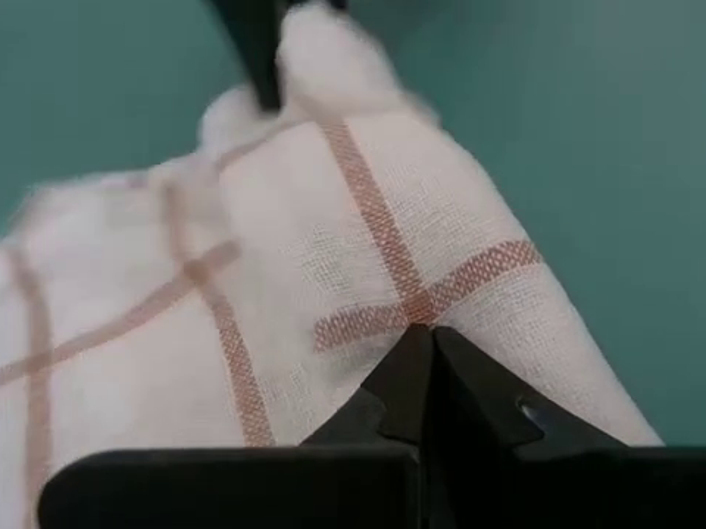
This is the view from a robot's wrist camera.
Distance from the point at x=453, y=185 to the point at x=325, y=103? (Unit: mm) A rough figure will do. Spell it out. Forty-five millimetres.
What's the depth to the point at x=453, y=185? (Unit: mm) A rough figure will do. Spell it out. One hundred nine millimetres.
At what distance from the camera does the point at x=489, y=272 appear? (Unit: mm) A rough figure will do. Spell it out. One hundred millimetres.
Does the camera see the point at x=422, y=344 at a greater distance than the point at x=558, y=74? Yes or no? No.
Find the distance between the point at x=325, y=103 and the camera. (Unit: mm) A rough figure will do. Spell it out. One hundred thirty millimetres.
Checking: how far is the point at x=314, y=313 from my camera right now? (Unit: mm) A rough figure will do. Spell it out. One hundred fourteen millimetres.
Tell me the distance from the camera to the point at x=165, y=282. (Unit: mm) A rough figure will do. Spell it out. One hundred forty-three millimetres.
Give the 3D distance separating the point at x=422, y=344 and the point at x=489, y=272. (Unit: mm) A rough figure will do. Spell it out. Twenty-two millimetres.
